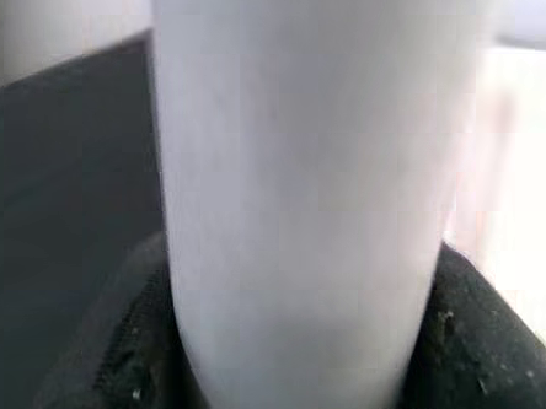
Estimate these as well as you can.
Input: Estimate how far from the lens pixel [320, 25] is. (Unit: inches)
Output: Depth: 1.9 inches.
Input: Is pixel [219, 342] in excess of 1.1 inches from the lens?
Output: yes
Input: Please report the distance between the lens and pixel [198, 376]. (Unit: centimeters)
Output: I'd estimate 6.7 centimeters.
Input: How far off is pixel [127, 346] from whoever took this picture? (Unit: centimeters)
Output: About 6.2 centimeters from the camera.
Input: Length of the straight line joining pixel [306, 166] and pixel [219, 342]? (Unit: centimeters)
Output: Just about 2.5 centimeters.
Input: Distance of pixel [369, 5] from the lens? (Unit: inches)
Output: About 1.9 inches from the camera.
